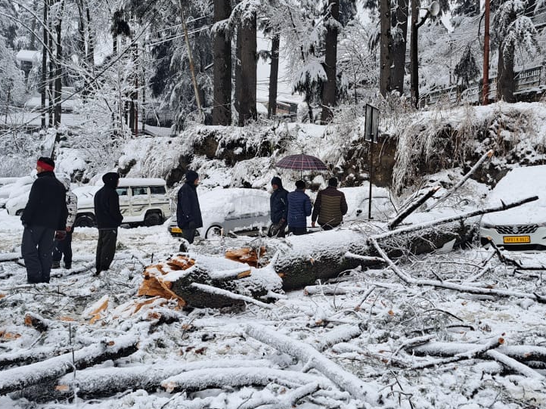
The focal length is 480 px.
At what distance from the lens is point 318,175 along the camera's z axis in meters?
15.6

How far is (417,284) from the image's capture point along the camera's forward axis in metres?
5.25

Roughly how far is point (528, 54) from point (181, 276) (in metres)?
13.9

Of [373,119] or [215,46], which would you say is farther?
[215,46]

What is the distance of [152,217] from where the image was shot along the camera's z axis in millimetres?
16324

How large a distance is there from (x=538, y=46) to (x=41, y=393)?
15835 mm

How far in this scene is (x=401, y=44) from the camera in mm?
17712

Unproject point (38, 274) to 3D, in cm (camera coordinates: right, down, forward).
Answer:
(-309, 91, 687)

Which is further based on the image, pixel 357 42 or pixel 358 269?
pixel 357 42

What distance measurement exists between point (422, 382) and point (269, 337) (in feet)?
3.79

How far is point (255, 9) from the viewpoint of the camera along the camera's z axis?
589 inches

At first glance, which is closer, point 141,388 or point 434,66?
point 141,388

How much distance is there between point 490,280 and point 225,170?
42.0ft

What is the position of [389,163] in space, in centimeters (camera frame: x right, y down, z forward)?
(347, -121, 1377)

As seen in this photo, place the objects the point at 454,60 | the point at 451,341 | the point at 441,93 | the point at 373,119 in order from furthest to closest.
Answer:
the point at 454,60, the point at 441,93, the point at 373,119, the point at 451,341

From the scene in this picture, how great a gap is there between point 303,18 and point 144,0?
685 cm

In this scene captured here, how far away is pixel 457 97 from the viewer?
558 inches

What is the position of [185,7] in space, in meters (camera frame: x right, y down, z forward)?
(-3.58, -8.25, 19.98)

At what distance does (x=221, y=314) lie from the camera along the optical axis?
16.7 ft

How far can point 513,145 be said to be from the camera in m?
12.1

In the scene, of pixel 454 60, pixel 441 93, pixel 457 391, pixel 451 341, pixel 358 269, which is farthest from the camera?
pixel 454 60

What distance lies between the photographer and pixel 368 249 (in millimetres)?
6196

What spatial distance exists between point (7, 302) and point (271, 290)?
297 centimetres
